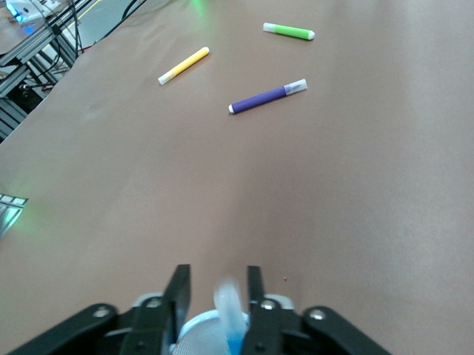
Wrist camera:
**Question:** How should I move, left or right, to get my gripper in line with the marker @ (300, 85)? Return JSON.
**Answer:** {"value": "right"}

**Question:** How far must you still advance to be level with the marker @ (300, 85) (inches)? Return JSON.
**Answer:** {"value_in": 12.4}

